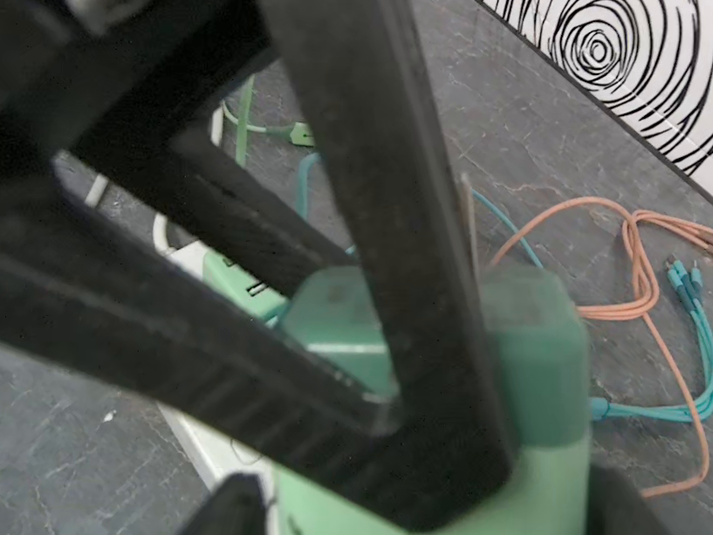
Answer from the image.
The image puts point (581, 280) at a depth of 401 millimetres.
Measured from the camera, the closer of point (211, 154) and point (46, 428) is point (211, 154).
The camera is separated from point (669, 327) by 391 millimetres.
